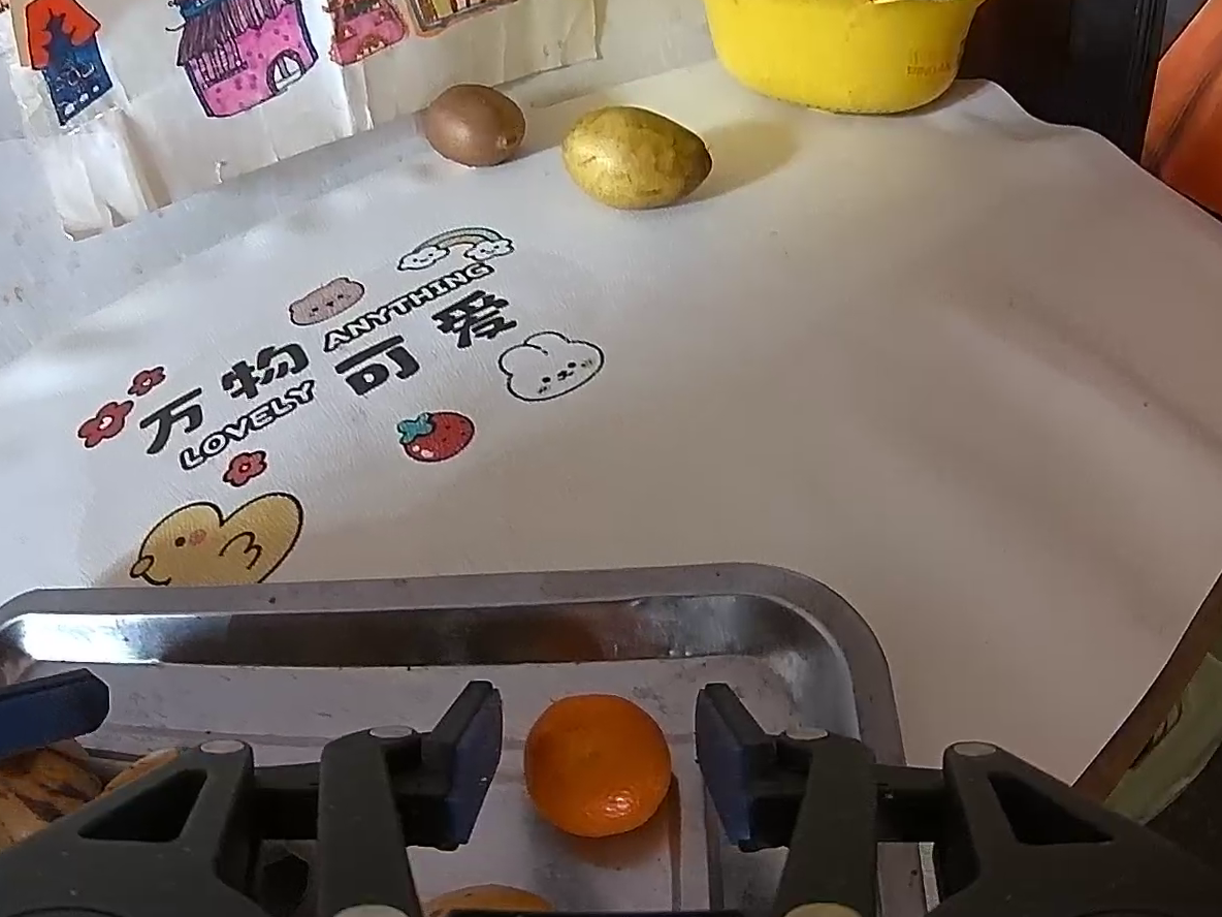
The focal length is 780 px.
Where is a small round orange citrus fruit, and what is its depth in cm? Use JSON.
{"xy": [598, 758], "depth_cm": 16.4}
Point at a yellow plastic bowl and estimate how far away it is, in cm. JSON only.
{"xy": [815, 44], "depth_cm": 38.3}
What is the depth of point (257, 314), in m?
0.358
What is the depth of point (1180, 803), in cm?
70.7
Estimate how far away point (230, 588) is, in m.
0.216
